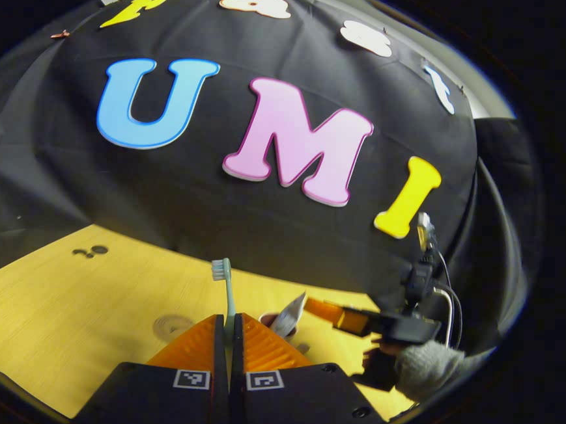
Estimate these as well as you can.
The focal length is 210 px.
Order point (187, 352) and point (197, 164) by distance to the camera: which is closest? Point (187, 352).
Order point (134, 198) and point (184, 298) by distance to the camera: which is closest? Point (184, 298).
Order point (292, 149) and point (248, 265) by distance to the camera: which is closest? Point (292, 149).
Judge whether point (160, 140) lies more than 20 centimeters away from the camera. Reply YES or NO. YES.
Calculate the distance from point (292, 149) to point (134, 198). 47.4 centimeters.
